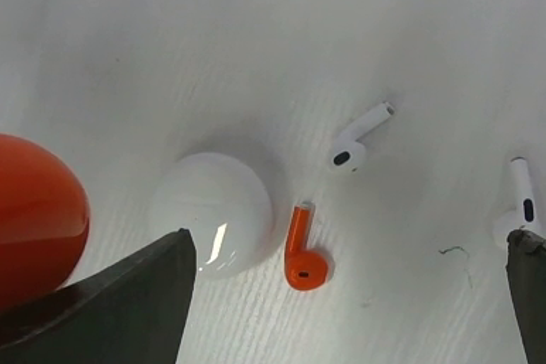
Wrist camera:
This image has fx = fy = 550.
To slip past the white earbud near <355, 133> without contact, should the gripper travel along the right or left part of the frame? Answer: Left.
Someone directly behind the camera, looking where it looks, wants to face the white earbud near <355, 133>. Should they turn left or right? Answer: Right.
